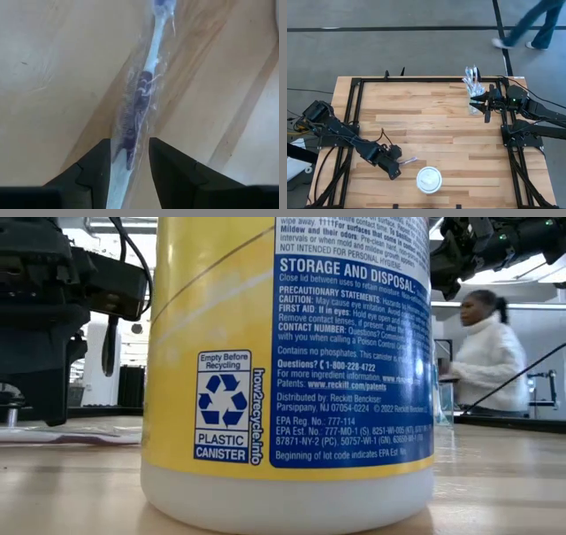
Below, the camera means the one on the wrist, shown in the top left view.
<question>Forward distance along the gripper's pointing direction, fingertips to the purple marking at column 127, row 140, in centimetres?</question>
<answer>Around 1.2 centimetres.</answer>
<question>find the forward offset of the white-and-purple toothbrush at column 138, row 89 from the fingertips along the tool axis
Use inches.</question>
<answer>Around 0.9 inches.</answer>
